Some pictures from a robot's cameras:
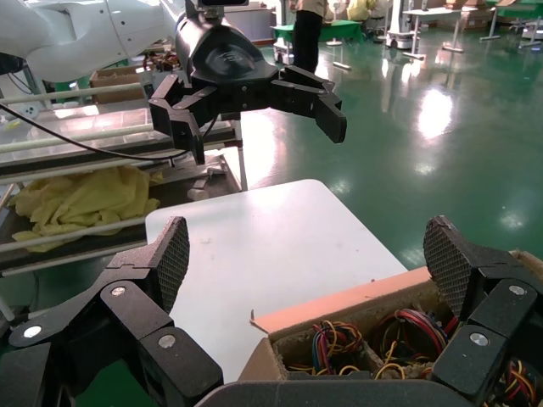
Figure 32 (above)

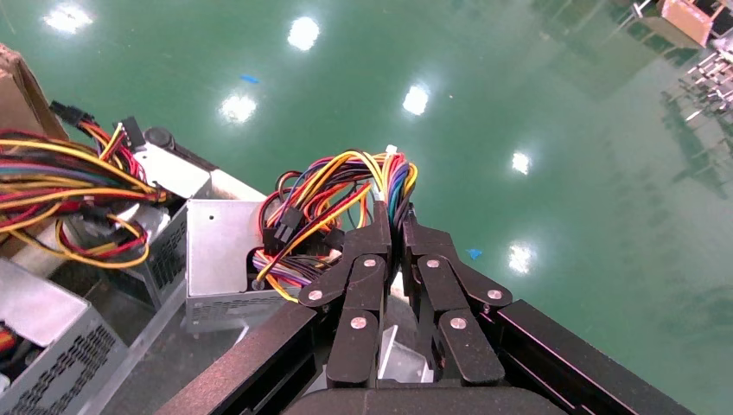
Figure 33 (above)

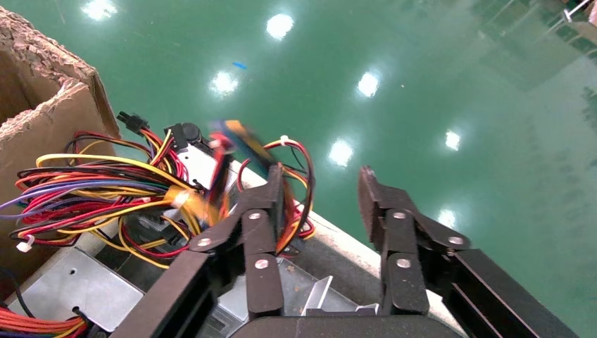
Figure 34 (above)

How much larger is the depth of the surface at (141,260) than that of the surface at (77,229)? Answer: around 158 mm
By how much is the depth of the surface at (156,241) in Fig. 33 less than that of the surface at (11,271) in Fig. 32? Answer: 918 mm
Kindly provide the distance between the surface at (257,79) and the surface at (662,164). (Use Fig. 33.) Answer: around 2901 mm
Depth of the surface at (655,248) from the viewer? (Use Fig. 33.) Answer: around 2127 mm
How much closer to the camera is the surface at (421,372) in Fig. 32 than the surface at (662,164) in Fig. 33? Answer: 2398 mm
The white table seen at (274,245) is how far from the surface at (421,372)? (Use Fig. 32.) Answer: around 566 mm
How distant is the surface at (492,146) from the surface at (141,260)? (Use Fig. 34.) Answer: around 2347 mm
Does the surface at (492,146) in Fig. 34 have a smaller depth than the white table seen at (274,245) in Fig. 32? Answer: no
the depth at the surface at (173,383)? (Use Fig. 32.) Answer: around 71 mm
